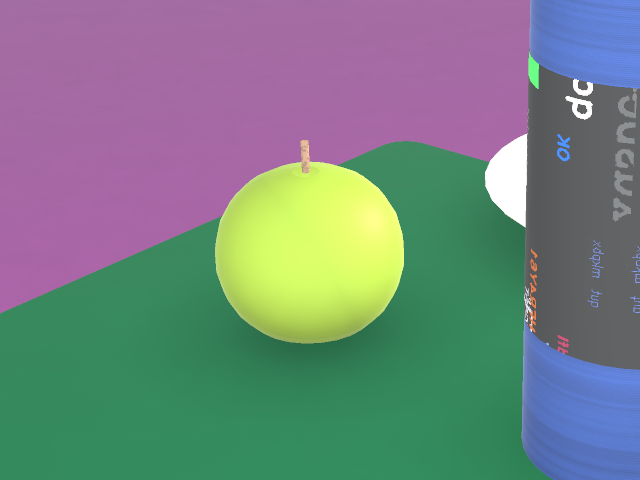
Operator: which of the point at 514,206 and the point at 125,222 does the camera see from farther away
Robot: the point at 125,222
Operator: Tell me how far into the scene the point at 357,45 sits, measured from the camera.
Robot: 3.15 m
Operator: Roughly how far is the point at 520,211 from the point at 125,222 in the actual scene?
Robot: 1.87 m
